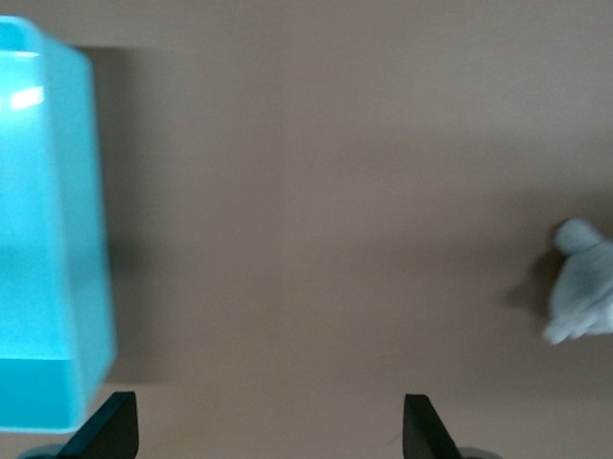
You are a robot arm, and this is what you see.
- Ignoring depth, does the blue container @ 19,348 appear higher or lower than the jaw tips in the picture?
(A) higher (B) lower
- A
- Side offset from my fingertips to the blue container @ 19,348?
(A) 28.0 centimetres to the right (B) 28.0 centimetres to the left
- B
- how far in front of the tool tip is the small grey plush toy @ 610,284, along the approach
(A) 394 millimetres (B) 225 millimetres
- B
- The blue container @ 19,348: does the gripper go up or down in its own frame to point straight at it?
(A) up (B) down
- B
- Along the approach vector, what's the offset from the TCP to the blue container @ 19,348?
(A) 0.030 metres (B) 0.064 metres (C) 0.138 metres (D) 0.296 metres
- D
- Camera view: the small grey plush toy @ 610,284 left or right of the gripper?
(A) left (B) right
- B
